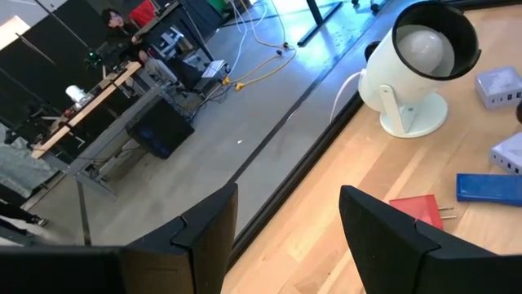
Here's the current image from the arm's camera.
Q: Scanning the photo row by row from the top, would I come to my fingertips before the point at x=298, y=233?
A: yes
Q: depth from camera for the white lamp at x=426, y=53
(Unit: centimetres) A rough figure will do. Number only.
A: 34
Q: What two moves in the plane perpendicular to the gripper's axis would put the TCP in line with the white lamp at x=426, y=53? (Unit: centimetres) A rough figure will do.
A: right: 20; up: 6
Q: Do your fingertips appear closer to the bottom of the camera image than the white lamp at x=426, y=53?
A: yes
